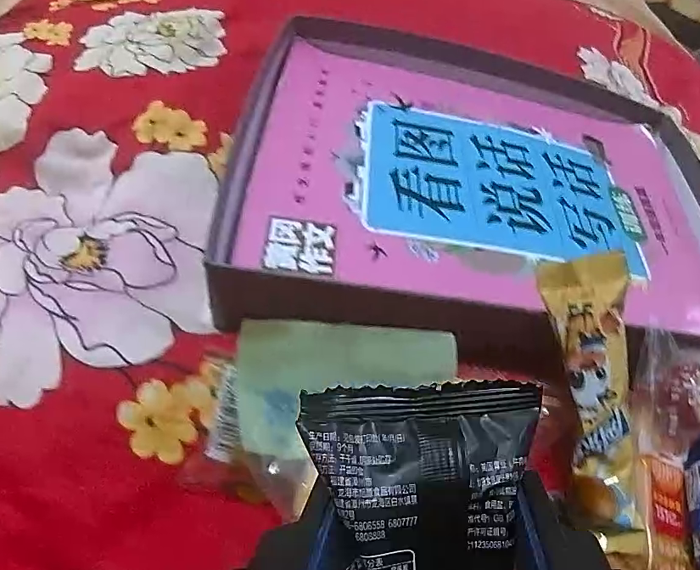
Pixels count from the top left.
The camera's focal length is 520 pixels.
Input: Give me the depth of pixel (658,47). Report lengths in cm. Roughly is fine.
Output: 56 cm
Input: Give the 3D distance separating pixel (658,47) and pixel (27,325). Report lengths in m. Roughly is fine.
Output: 0.73 m
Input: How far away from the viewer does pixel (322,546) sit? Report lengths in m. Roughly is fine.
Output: 0.09 m
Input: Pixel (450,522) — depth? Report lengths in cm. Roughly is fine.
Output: 10 cm
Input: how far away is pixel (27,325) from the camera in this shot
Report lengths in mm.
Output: 174 mm
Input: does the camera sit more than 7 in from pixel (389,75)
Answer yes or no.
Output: Yes
